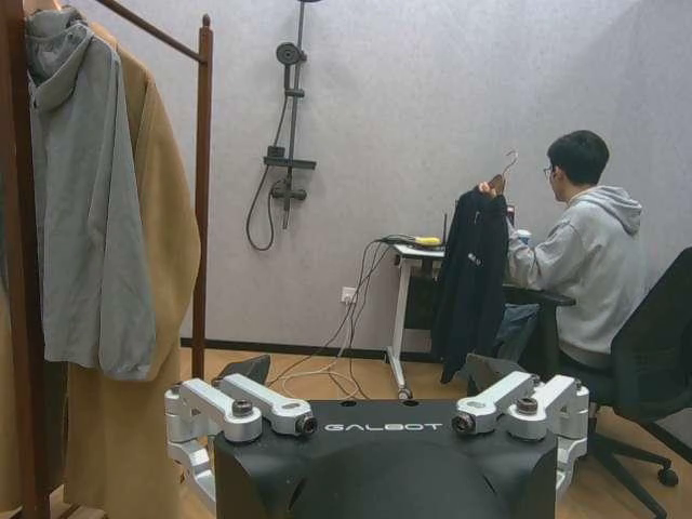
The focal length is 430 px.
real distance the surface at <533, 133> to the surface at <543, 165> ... 0.19 m
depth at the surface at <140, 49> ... 2.18 m
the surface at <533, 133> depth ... 2.39 m
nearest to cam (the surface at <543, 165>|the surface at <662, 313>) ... the surface at <662, 313>
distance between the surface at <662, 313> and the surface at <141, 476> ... 1.46 m
